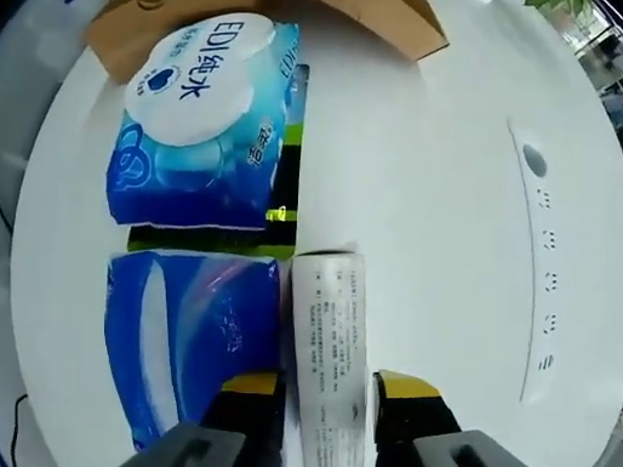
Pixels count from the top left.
I need the actual distance from the surface at x=371, y=86 to the surface at x=239, y=210, not the on-screen one.

~15.0 cm

Please report how much more distance separates the camera from the surface at x=371, y=86 than from the surface at x=167, y=197.

~7.4 cm

Estimate how far from the lens the surface at x=492, y=300 is.

~15.8 cm

Tell me if the surface at x=487, y=317 is farther away than the surface at x=239, y=210. Write 1 for yes and 0 for no.

1

